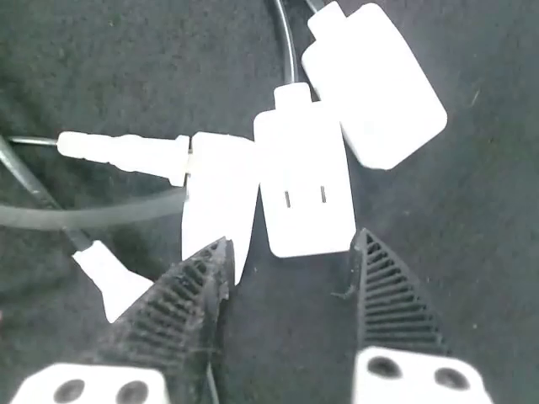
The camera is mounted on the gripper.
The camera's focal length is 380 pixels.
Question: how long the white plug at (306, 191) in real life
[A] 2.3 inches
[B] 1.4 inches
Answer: A

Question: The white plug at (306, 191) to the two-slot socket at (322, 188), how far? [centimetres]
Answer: 0.6 centimetres.

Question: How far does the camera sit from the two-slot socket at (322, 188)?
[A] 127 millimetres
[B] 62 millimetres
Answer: A

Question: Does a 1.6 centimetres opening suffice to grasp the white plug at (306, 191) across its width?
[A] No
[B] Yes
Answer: A

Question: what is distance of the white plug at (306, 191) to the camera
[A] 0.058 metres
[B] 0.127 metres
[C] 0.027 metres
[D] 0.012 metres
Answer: B

